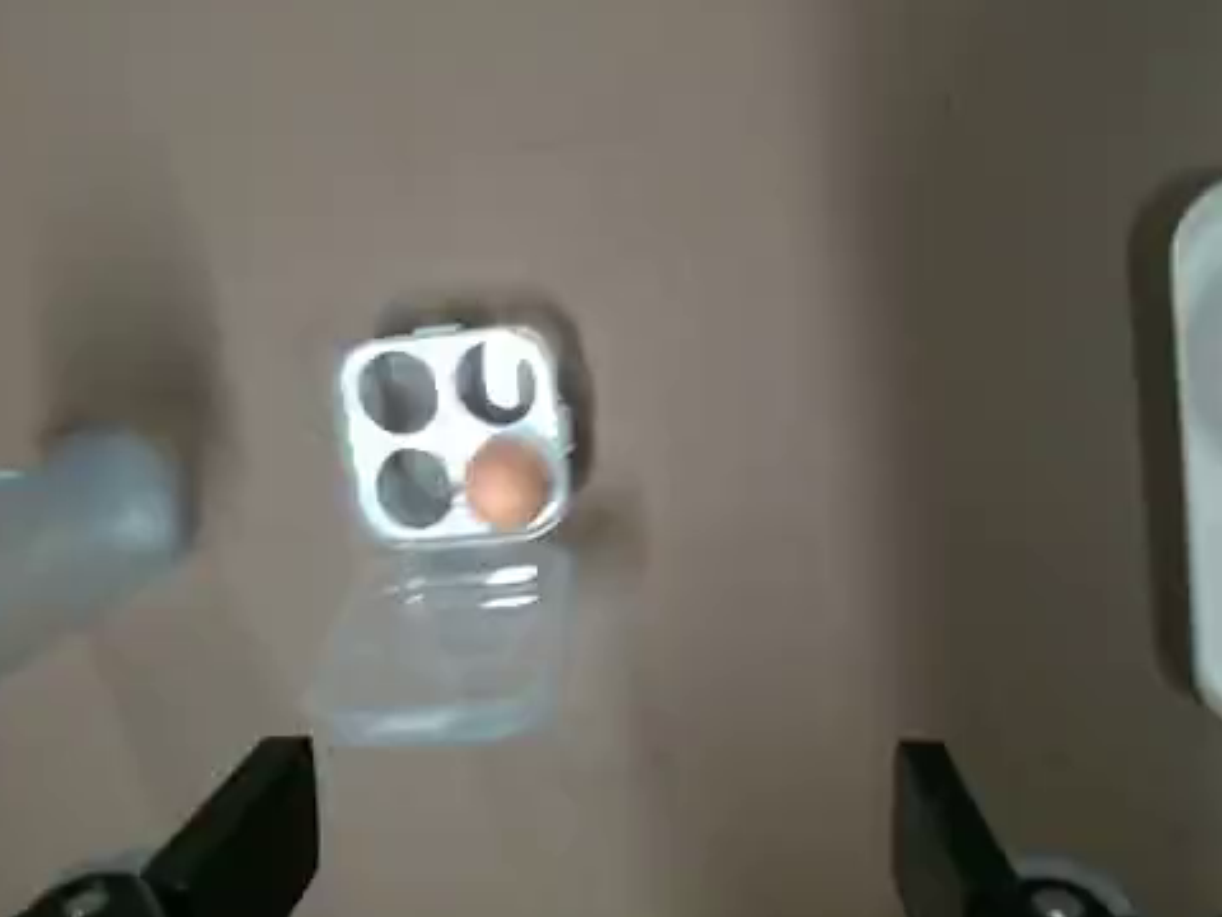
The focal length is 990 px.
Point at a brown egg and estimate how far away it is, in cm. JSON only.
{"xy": [510, 477], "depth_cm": 44.6}
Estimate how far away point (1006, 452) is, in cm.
47.8
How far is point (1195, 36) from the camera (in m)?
0.432
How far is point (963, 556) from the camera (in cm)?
49.1
